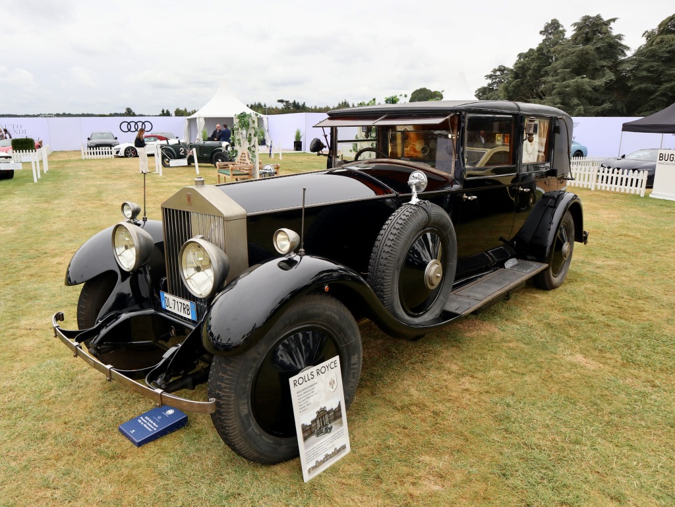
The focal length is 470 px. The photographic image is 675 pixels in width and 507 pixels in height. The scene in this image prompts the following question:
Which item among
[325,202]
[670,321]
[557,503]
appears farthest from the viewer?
[670,321]

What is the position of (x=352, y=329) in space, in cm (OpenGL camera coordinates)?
(9, -44, -272)

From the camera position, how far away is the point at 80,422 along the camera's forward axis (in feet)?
9.44

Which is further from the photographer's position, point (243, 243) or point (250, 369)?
point (243, 243)

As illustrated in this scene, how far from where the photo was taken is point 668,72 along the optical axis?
27.7 metres

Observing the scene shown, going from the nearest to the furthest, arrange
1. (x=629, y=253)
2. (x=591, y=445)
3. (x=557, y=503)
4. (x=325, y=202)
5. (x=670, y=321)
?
1. (x=557, y=503)
2. (x=591, y=445)
3. (x=325, y=202)
4. (x=670, y=321)
5. (x=629, y=253)

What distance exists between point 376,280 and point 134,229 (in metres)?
1.63

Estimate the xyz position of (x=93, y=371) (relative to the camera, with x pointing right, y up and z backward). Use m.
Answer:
(-1.81, -0.88, -3.47)

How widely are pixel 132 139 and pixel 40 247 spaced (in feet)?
86.6

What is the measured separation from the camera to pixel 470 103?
3855 mm

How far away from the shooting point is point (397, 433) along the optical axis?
2.79 meters

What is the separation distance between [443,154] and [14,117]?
33568 millimetres

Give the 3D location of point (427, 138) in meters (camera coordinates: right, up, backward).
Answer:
(0.77, 0.99, -4.00)

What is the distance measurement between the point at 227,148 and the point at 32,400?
17710mm

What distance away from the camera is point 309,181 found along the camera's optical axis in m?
3.57

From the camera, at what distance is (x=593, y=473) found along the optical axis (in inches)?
97.0

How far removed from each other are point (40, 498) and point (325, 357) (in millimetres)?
1549

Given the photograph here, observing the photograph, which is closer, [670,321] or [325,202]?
[325,202]

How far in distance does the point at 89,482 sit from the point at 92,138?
1114 inches

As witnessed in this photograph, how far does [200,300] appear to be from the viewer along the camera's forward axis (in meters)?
2.92

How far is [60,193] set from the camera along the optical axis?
12.3 metres

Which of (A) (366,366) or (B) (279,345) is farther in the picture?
(A) (366,366)

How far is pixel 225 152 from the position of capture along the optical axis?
19.4m
